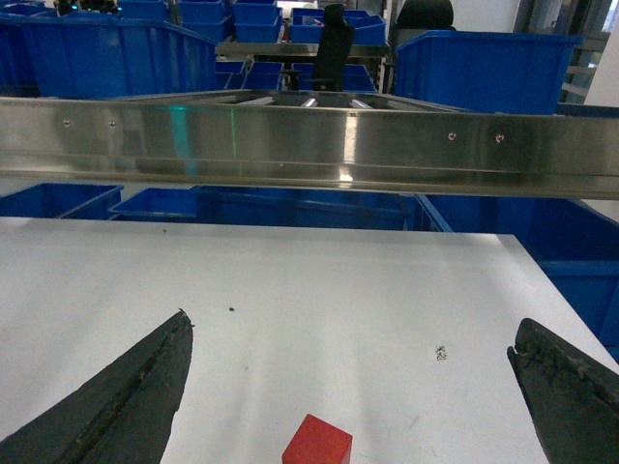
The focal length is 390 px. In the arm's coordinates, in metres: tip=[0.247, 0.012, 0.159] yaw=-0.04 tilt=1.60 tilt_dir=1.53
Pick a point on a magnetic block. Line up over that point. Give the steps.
Magnetic block: at (319, 444)
Where the gripper would land: below the image
Error right in the image ≈ -0.006 m
Error up in the image ≈ 0.079 m
Image right, in the arm's axes = (cos(yaw), sin(yaw)) = (cos(-0.04), sin(-0.04)) = (0.999, -0.040)
Image up, in the arm's axes = (-sin(yaw), cos(yaw)) = (0.040, 0.999)
Move = error right × image right + error up × image up = -0.006 × (0.999, -0.040) + 0.079 × (0.040, 0.999) = (-0.003, 0.079) m
Goal = tip + move = (0.247, 0.012) + (-0.003, 0.079) = (0.244, 0.091) m
Length of the move = √((-0.003)² + 0.079²) = 0.079 m
Lined up before moving (within 0.02 m)? 0.079 ≥ 0.02, so no
